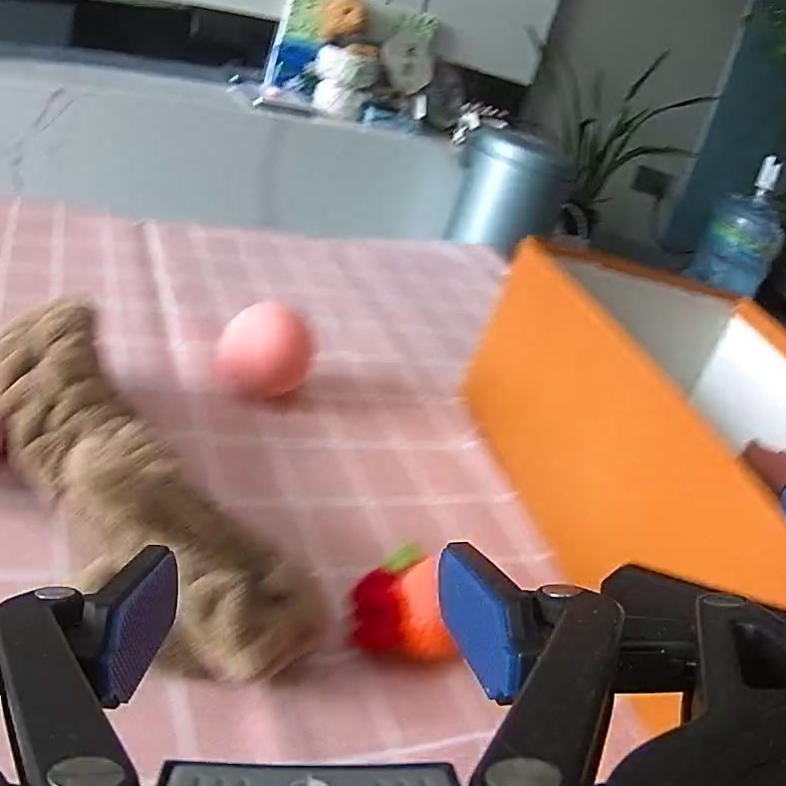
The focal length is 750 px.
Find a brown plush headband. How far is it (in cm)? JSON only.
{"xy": [124, 476], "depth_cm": 22.7}
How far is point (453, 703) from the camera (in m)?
0.270
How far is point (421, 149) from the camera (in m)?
1.636
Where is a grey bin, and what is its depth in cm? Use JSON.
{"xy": [504, 186], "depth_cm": 152.3}
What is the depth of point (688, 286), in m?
0.463
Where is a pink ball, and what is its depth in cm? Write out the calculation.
Location: (262, 349)
Opposite edges: (242, 398), (289, 306)
Size in pixels = √((289 − 242)² + (398 − 306)²) = 103 px
True size ≈ 5.7 cm
Distance = focal length × true size ÷ size in pixels = 750 × 5.7 ÷ 103 = 41.5 cm
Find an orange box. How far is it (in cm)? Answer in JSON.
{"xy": [583, 455], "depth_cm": 35.1}
